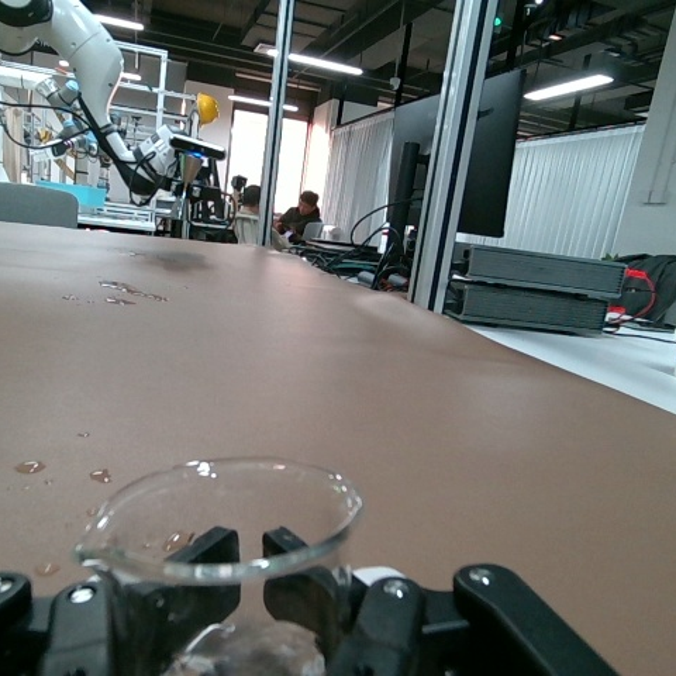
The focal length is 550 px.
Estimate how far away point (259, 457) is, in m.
0.275
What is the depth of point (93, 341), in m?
0.448
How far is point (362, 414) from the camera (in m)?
0.355
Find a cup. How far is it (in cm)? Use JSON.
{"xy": [233, 545], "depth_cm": 13.7}
